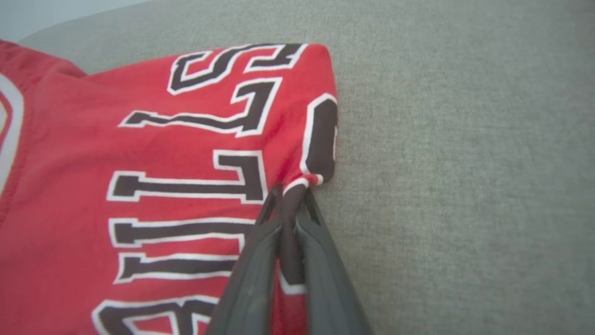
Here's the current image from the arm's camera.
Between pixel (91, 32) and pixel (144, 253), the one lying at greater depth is pixel (91, 32).
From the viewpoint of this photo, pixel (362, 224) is 0.094 meters away.
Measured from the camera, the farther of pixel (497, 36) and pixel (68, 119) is pixel (497, 36).
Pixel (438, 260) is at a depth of 0.084 meters.
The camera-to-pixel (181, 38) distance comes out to 0.187 meters.
